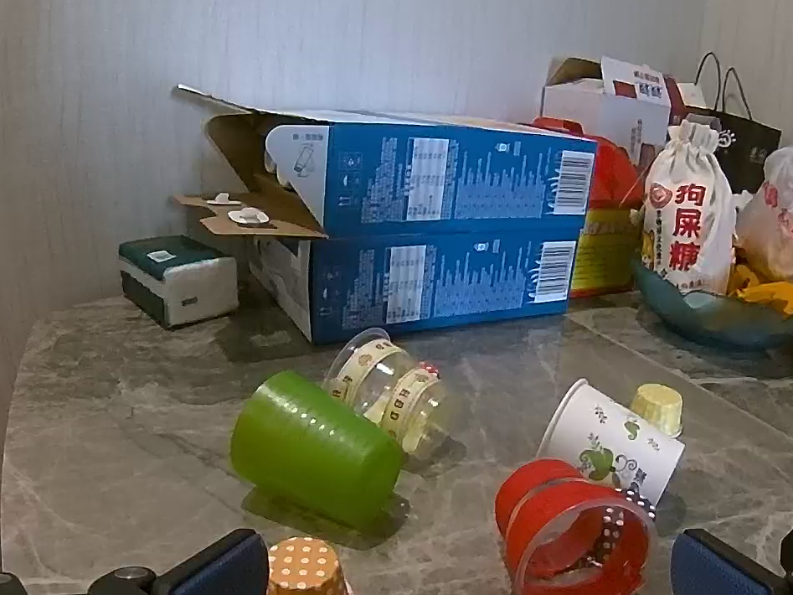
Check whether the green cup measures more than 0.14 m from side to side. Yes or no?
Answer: No
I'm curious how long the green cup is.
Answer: 0.099 m
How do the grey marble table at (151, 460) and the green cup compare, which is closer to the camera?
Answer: The green cup
